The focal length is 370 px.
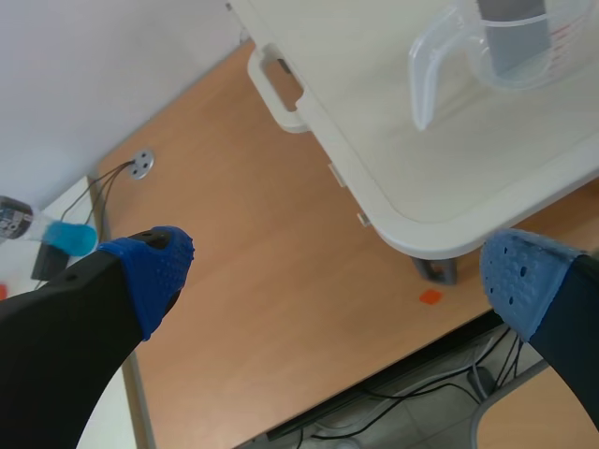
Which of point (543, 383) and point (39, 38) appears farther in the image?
point (39, 38)

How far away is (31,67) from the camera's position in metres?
0.65

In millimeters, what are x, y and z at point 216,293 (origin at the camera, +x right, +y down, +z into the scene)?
(-142, 102, 610)

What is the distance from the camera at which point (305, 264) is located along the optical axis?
0.56 meters

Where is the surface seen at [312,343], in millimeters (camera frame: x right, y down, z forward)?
(14, 160, 523)

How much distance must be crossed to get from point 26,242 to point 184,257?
96.9 cm

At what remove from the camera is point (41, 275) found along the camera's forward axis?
0.73 metres

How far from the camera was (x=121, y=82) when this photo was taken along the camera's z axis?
744 millimetres

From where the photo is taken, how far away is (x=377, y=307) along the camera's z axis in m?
0.50

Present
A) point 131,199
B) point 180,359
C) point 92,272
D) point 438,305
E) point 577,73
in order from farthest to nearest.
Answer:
point 131,199
point 180,359
point 438,305
point 577,73
point 92,272

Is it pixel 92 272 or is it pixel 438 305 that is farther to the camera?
pixel 438 305

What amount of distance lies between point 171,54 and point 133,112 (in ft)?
0.52

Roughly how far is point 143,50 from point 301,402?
0.70 m

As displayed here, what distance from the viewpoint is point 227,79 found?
76.5 cm

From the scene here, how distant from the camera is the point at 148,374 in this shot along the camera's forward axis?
2.019 ft

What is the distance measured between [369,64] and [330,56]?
46mm

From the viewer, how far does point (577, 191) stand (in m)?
0.43

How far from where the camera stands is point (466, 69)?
1.035ft

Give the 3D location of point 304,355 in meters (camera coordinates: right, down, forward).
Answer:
(0.003, 0.177, 0.521)

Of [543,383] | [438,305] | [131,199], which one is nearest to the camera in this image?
[543,383]

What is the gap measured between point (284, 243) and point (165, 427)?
34.3 cm

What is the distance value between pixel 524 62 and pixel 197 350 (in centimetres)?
56.1

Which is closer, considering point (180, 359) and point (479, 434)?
point (479, 434)
